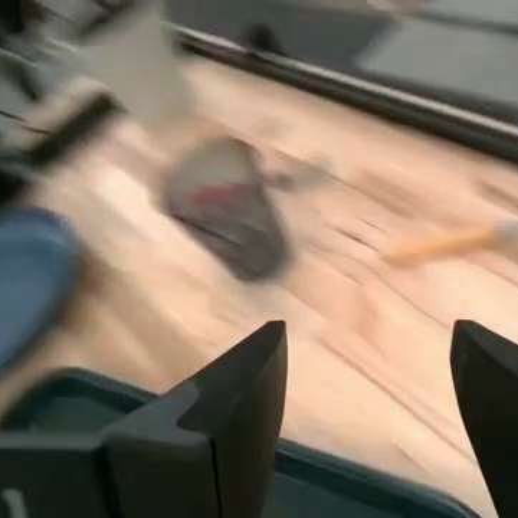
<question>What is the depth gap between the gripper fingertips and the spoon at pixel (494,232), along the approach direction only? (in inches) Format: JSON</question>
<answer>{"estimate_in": 11.5}</answer>
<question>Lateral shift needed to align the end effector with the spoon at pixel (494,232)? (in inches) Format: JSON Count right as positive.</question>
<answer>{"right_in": 5.4}</answer>
